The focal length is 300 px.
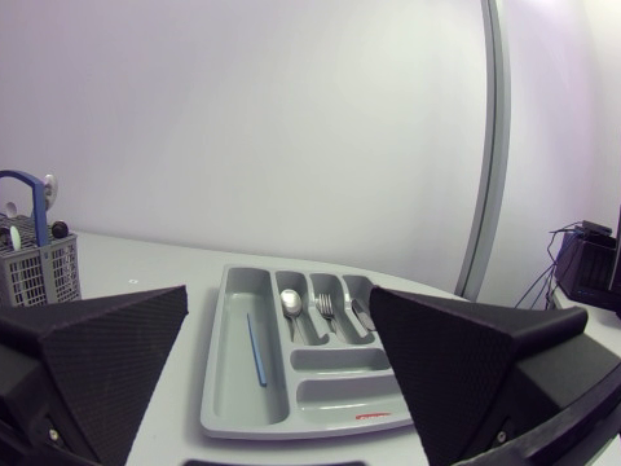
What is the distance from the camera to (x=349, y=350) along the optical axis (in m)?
0.35

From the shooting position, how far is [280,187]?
2.571 ft

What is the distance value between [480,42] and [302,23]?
66.4 cm

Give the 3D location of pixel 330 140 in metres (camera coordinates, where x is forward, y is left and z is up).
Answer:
(0.777, -0.058, 0.252)

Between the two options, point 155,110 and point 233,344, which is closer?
point 233,344

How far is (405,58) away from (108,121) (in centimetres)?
90.1

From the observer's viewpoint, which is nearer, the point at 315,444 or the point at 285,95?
the point at 315,444

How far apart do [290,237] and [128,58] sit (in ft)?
2.34

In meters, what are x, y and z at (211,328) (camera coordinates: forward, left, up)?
(0.415, 0.148, -0.147)

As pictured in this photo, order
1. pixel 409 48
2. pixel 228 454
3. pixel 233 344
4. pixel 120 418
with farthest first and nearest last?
pixel 409 48, pixel 233 344, pixel 228 454, pixel 120 418

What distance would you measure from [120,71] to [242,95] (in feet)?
1.24

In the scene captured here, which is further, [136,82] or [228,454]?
[136,82]

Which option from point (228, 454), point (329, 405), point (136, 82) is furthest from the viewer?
point (136, 82)

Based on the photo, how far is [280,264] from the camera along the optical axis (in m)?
0.75

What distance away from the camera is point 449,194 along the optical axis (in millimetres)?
875

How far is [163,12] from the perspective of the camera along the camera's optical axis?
59.2 cm

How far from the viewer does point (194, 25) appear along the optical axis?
24.57 inches

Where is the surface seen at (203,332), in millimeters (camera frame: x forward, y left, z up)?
(401, 156, -150)

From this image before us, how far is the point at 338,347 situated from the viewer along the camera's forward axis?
0.35 metres

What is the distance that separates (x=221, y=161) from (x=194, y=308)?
0.43m

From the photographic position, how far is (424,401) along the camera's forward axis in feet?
0.22

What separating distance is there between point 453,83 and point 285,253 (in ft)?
2.52

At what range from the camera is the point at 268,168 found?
0.77 metres
